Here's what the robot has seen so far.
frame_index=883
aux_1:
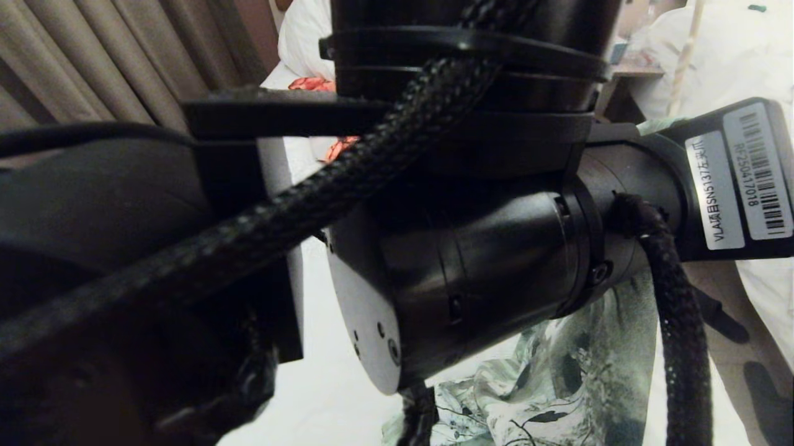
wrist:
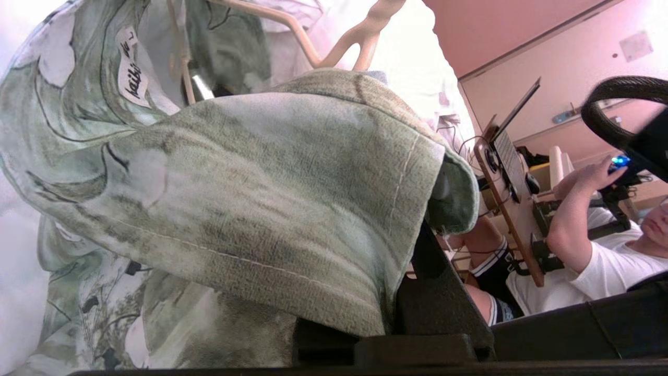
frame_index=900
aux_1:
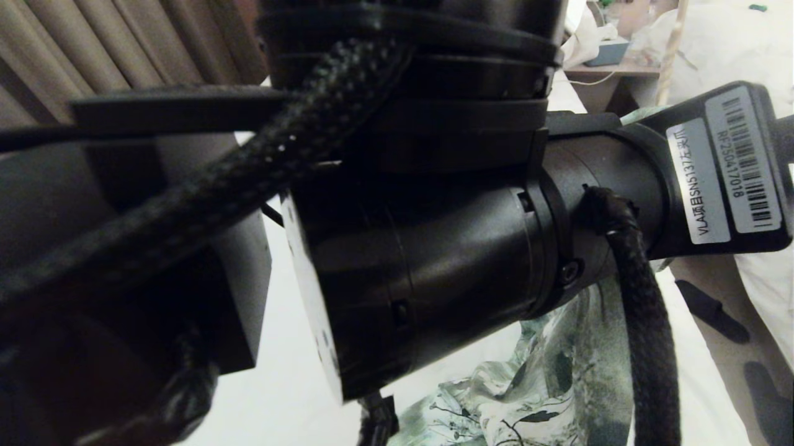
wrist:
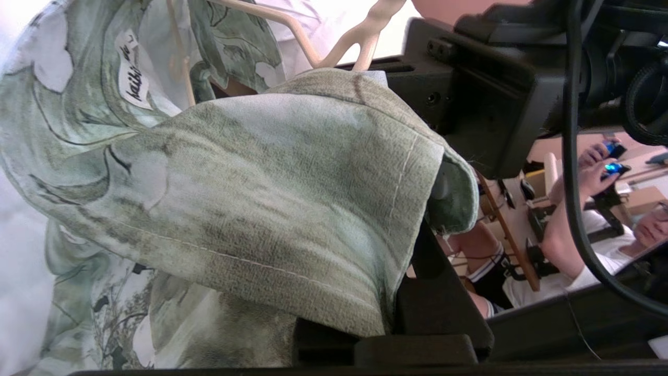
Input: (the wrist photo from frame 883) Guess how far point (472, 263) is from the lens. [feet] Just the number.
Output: 6
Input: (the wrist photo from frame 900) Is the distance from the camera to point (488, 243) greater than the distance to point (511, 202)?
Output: yes
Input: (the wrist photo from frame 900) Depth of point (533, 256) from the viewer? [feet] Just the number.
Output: 4
